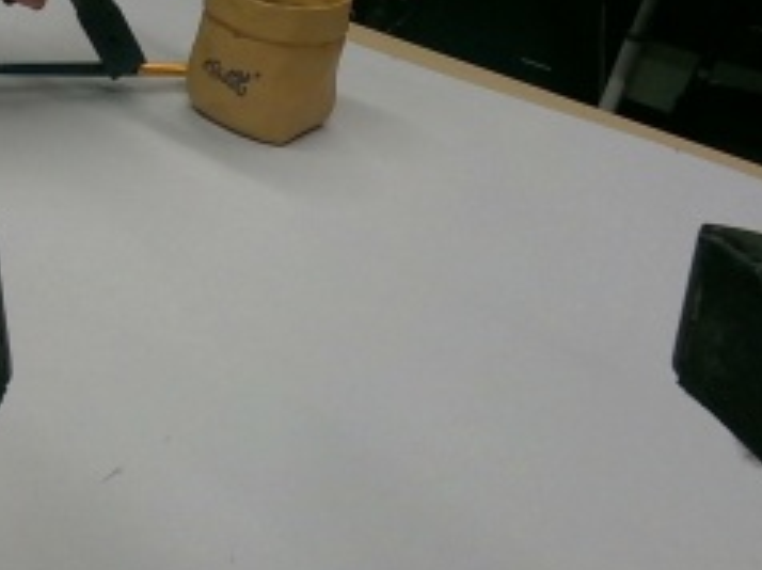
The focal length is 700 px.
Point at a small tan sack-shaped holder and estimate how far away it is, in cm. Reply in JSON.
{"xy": [273, 27], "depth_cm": 34.5}
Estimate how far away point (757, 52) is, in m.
1.500
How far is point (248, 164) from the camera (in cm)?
35.6
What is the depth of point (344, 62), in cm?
49.7
